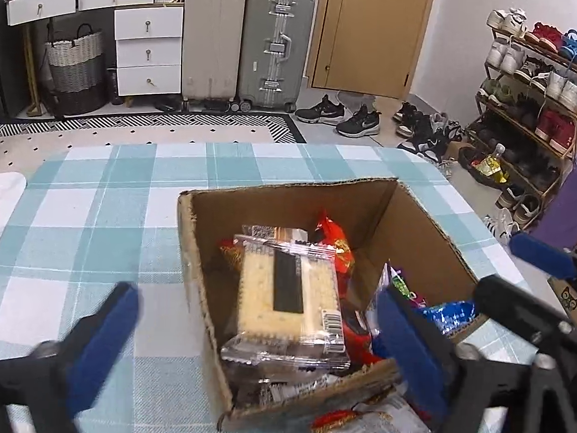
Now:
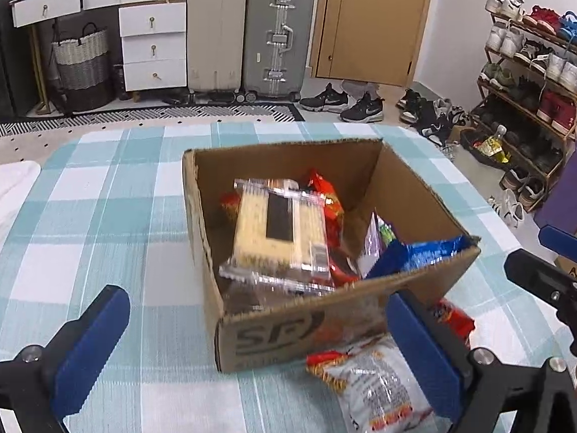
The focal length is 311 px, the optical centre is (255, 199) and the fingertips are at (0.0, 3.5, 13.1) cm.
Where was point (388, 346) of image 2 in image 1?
[396, 406]
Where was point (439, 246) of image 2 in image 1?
[457, 309]
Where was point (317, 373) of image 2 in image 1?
out of view
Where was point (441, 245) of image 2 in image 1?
[459, 308]
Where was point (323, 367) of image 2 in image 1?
[328, 429]
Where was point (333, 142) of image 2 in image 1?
[346, 183]
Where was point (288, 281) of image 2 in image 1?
[299, 358]
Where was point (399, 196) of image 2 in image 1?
[411, 240]
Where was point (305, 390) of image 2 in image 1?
out of view
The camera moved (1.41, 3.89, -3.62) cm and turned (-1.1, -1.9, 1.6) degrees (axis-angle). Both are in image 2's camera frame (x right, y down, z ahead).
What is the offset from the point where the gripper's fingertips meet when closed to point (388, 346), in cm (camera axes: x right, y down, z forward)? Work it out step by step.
Same point in image 1: (396, 406)
Lens distortion: too large to triangulate
Estimated depth ~ 22.8 cm
Right of the camera ~ 11.5 cm
Down from the camera ~ 12.7 cm
Offset = (right, down, depth) - fingertips = (11.5, 12.7, 22.8) - (0.0, 3.5, 13.1) = (11.5, 9.2, 9.7) cm
Would the fingertips close on that exact spot? no
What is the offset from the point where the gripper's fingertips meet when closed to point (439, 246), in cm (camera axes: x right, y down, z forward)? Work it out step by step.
Same point in image 1: (457, 309)
Lens distortion: too large to triangulate
Estimated depth ~ 22.8 cm
Right of the camera ~ 15.6 cm
Down from the camera ~ 4.0 cm
Offset = (right, down, depth) - fingertips = (15.6, 4.0, 22.8) - (0.0, 3.5, 13.1) = (15.6, 0.5, 9.7) cm
Would the fingertips close on that exact spot? no
